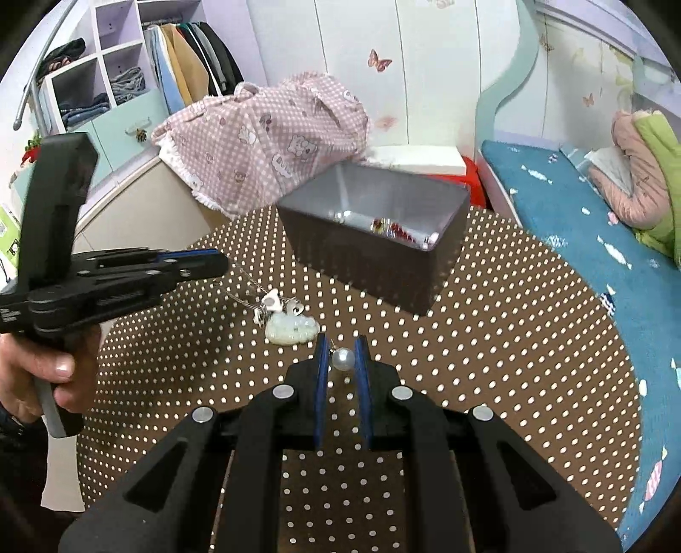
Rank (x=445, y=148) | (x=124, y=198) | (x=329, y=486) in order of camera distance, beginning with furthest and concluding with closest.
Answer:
(x=445, y=148), (x=124, y=198), (x=329, y=486)

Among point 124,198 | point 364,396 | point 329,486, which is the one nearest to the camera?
point 364,396

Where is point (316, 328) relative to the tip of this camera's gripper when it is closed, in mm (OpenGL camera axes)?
(-20, -3, -73)

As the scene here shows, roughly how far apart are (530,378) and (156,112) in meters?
1.324

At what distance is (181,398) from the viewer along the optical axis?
17.5cm

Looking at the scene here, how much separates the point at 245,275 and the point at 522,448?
0.886 feet

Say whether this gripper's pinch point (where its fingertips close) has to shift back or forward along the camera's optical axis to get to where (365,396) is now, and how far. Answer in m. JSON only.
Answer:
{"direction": "back", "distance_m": 0.046}

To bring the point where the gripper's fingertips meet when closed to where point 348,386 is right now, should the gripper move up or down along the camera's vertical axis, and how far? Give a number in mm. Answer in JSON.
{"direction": "down", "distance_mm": 38}

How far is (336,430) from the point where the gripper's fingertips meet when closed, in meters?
0.065

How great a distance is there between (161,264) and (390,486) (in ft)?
0.626

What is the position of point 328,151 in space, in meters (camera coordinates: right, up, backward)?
(-0.046, 0.496, -0.955)

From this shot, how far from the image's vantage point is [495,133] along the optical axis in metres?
1.073

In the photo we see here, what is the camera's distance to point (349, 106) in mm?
960

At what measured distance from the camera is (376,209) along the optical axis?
10.85 inches

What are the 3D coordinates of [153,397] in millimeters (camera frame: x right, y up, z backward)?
(-170, -109, -176)

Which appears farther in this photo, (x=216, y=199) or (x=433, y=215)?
(x=216, y=199)

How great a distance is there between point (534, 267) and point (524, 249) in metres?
0.028

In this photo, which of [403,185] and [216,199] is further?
[216,199]

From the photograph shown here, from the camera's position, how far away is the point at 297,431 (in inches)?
2.67

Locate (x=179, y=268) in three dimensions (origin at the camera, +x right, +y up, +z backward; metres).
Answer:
(-0.104, 0.006, -0.147)

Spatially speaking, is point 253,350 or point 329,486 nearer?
point 329,486

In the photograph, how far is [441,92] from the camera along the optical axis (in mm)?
1026

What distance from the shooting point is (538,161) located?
91.8 cm

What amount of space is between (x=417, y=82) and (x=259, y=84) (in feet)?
2.766

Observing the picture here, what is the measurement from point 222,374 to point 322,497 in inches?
4.88

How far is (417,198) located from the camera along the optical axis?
232 mm

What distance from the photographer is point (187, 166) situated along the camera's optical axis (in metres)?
0.814
